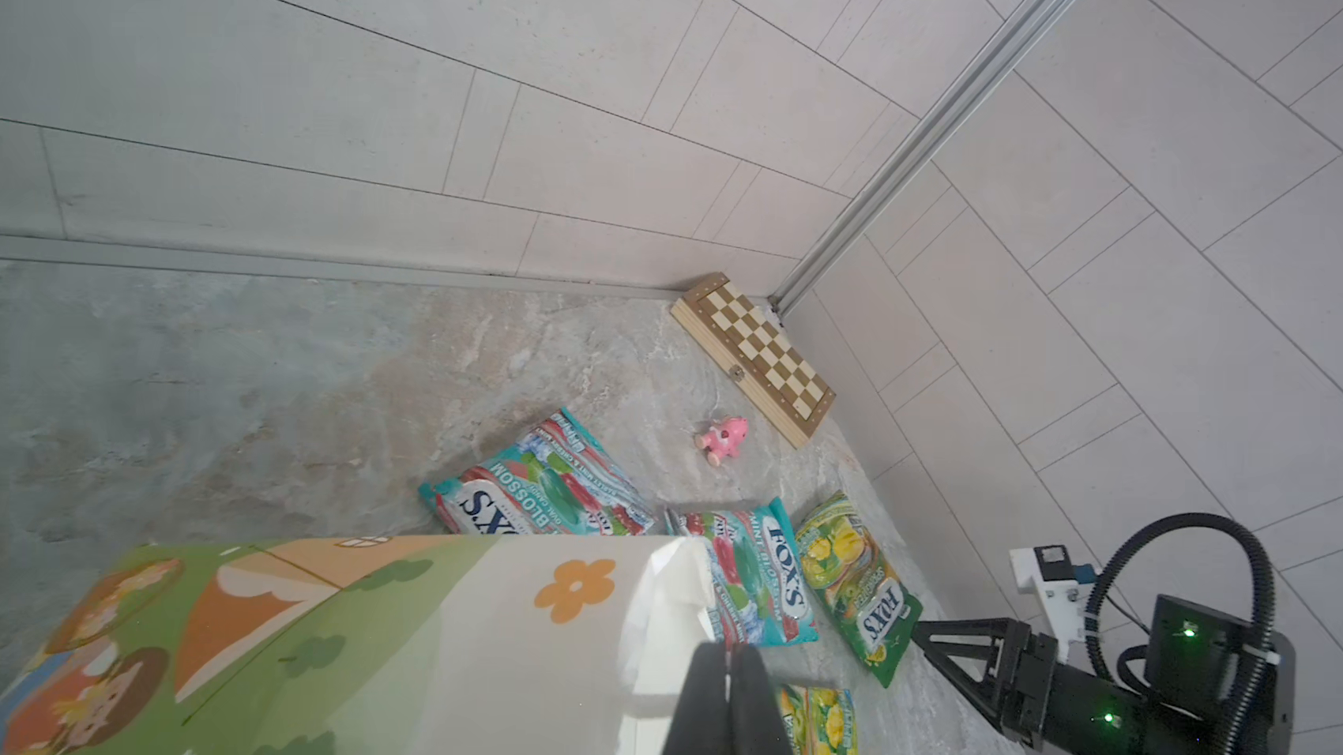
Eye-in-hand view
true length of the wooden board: 24.2 cm
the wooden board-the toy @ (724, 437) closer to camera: The toy
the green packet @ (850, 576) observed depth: 58.9 cm
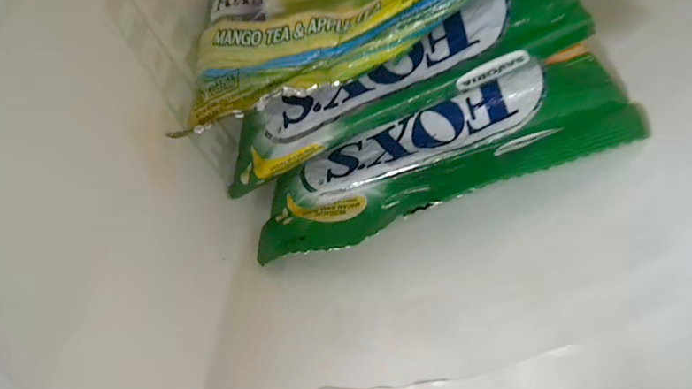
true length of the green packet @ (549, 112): 13.0 cm
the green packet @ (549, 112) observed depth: 19.5 cm
